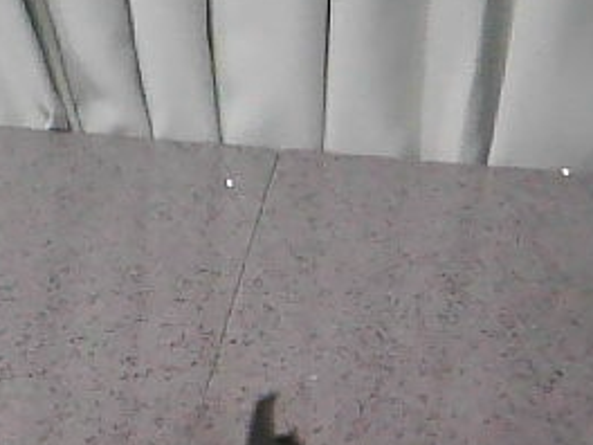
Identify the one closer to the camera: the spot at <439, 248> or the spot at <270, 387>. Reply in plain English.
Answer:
That's the spot at <270, 387>.
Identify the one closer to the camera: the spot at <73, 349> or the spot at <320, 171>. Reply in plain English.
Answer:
That's the spot at <73, 349>.
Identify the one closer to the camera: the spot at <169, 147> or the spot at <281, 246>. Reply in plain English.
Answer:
That's the spot at <281, 246>.
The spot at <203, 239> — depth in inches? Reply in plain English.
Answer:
Estimated at 25.7 inches.
